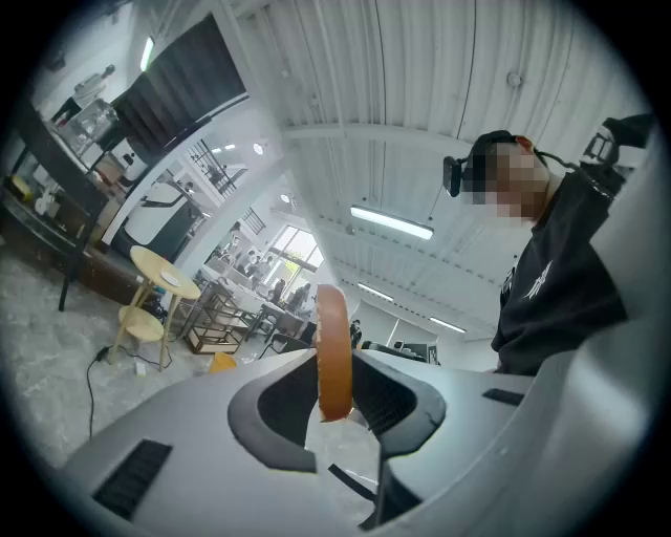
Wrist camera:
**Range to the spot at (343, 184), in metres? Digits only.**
2.092

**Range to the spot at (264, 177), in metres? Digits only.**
1.680

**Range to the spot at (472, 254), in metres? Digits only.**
1.838

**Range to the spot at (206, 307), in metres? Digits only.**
1.349

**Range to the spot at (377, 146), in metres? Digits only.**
1.382

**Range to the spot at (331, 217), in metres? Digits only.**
2.949

